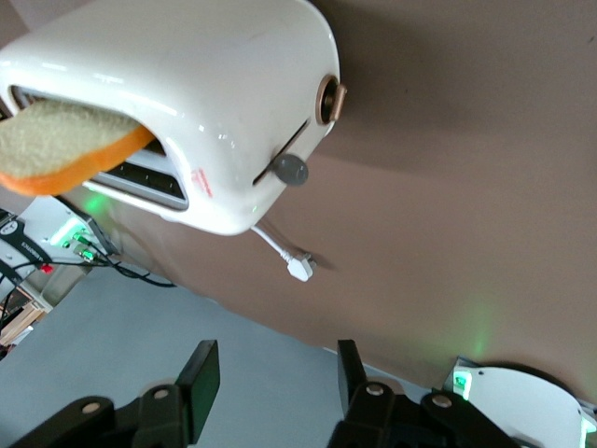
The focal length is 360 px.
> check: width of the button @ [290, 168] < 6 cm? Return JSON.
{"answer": true}
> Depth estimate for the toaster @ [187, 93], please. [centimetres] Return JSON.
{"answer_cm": 19.8}
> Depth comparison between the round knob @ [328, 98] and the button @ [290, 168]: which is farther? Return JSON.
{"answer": "round knob"}
